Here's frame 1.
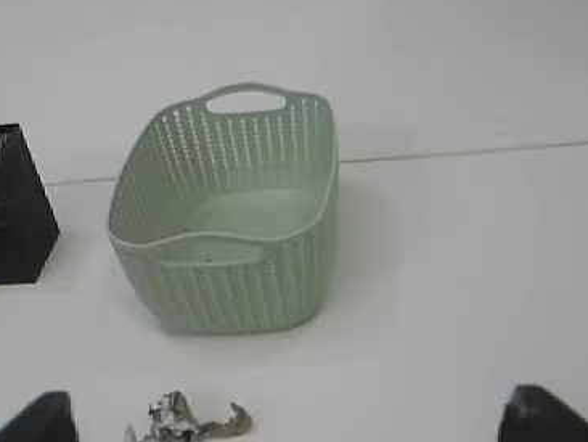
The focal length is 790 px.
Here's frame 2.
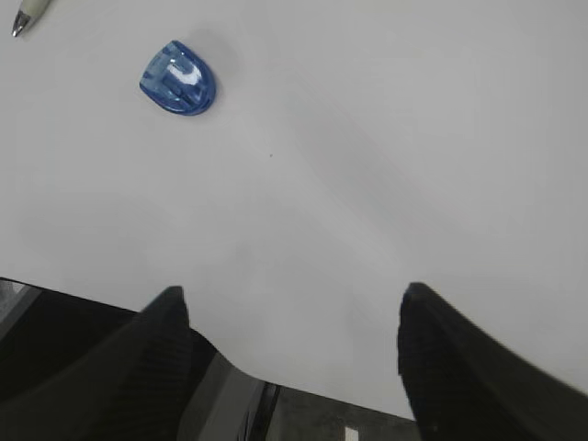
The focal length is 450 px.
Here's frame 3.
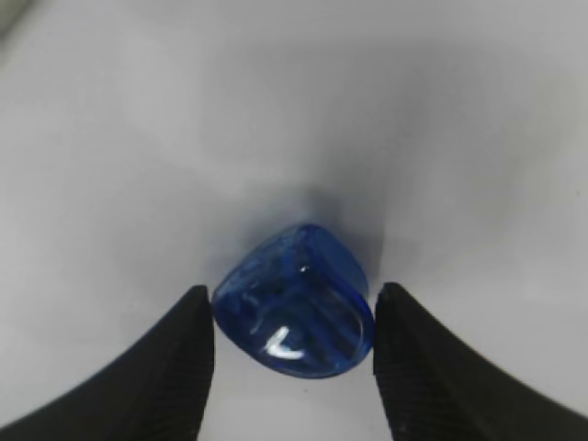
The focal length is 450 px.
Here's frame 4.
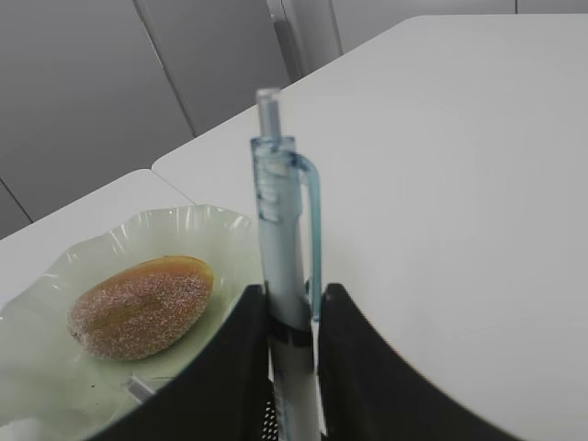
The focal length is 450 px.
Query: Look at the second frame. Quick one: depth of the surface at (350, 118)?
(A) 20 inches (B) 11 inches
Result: (B)
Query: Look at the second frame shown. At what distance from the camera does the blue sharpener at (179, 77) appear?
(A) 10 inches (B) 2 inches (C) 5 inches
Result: (A)
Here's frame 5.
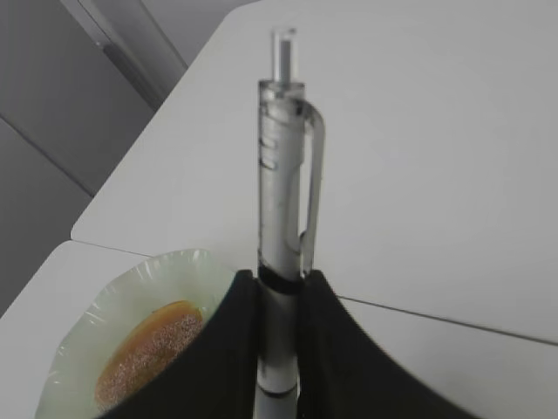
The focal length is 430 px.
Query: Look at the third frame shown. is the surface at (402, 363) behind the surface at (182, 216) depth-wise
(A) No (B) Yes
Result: (A)
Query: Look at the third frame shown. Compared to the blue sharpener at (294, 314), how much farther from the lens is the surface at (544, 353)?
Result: 1 inch
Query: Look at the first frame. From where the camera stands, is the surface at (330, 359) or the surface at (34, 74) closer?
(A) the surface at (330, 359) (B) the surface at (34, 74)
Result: (A)
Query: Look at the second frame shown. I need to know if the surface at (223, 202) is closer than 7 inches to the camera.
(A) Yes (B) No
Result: (B)
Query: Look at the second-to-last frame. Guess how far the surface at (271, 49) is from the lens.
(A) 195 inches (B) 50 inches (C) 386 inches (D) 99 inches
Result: (B)
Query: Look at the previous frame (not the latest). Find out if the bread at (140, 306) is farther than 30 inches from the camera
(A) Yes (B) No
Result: (B)
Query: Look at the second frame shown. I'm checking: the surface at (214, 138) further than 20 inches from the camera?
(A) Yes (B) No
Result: (B)
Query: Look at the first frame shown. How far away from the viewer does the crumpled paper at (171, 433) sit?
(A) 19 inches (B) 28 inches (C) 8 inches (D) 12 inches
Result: (A)
